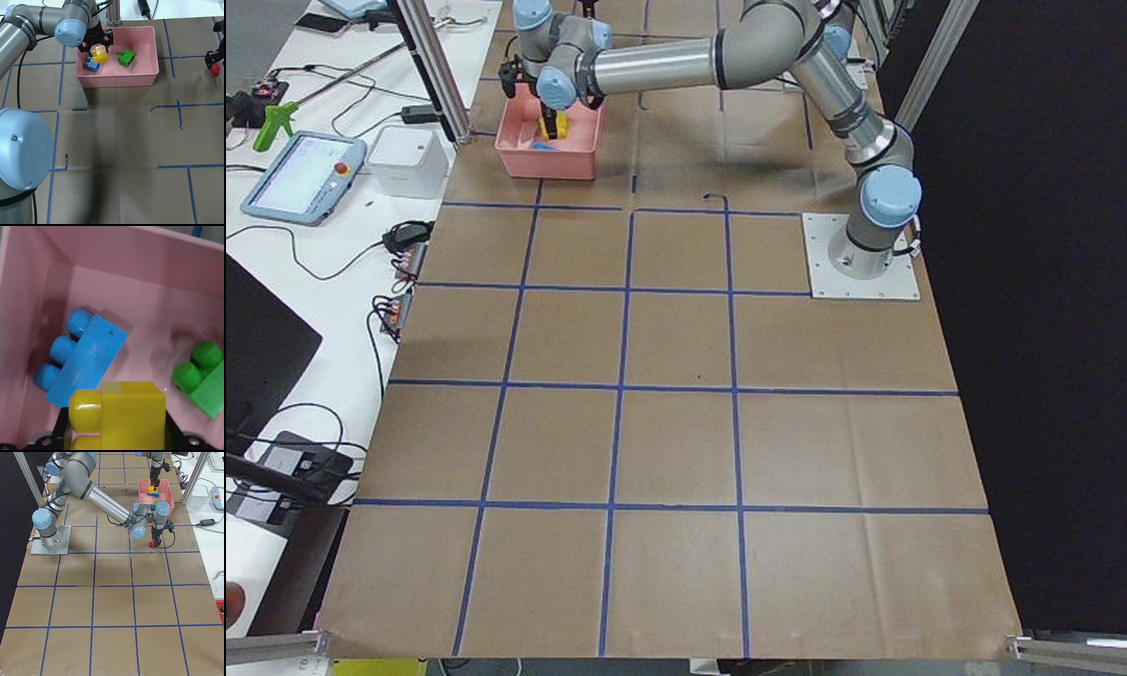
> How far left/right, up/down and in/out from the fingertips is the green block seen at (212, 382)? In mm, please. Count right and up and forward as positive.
102, 7, 60
